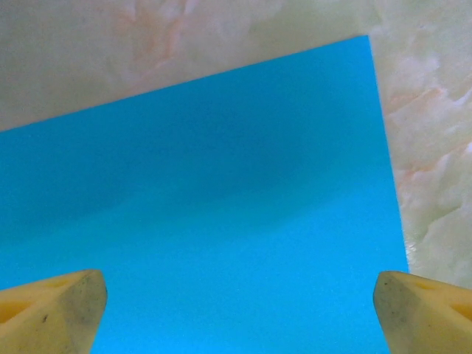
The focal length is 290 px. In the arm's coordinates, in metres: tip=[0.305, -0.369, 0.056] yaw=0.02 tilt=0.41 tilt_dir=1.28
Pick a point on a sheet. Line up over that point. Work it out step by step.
Sheet: at (221, 206)
Spot straight below the gripper: (228, 230)
Error right in the image ≈ -0.003 m
Error up in the image ≈ 0.012 m
Image right, in the arm's axes = (cos(yaw), sin(yaw)) = (cos(0.02), sin(0.02)) = (1.000, 0.020)
Image up, in the arm's axes = (-sin(yaw), cos(yaw)) = (-0.020, 1.000)
Move = error right · image right + error up · image up = -0.003 · (1.000, 0.020) + 0.012 · (-0.020, 1.000) = (-0.003, 0.012) m
Target = tip + move = (0.305, -0.369) + (-0.003, 0.012) = (0.302, -0.357) m
Distance to move = √((-0.003)² + 0.012²) = 0.012 m
Lined up before moving (within 0.02 m)? 0.012 < 0.02, so yes
